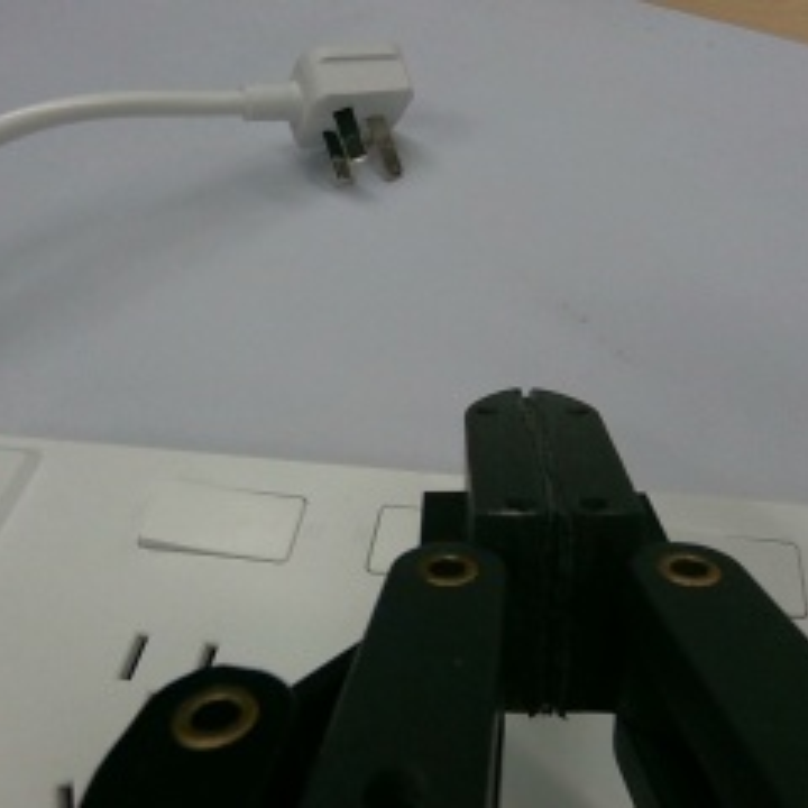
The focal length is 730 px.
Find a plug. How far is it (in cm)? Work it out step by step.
Pixel: (341, 99)
Edges: (254, 119), (402, 112)
Size in pixels = √((402 − 254)² + (119 − 112)²) = 148 px
True size ≈ 4.7 cm
Depth = focal length × true size ÷ size in pixels = 730 × 4.7 ÷ 148 = 23.2 cm
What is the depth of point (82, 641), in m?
0.123
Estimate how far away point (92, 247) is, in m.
0.232
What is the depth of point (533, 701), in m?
0.079
